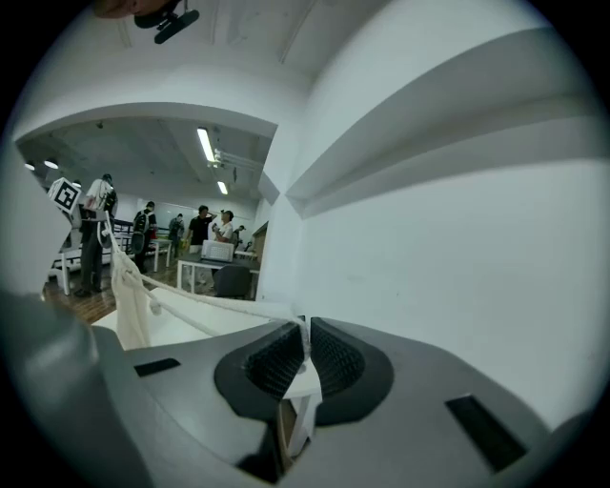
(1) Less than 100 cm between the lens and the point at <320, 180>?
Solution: yes
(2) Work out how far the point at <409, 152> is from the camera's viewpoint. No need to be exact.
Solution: 33 cm
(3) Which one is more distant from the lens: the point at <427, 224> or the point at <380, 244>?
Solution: the point at <380, 244>
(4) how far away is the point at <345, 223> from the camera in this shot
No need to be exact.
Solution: 58 cm
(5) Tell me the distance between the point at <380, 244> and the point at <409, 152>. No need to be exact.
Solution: 30 cm
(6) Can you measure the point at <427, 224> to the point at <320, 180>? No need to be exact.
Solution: 55 cm
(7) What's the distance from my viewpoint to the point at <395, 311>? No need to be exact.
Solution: 33 cm
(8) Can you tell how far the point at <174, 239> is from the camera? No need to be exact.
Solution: 416 cm
